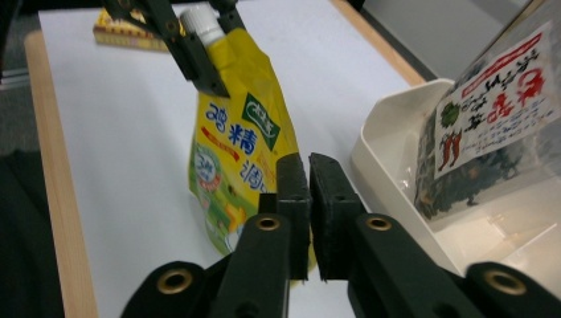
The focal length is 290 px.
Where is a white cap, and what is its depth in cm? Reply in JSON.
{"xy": [197, 17], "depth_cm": 15.5}
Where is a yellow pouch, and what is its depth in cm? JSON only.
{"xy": [244, 135], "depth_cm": 17.1}
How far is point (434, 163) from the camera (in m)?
0.298
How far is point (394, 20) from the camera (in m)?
1.557
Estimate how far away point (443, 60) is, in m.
1.398
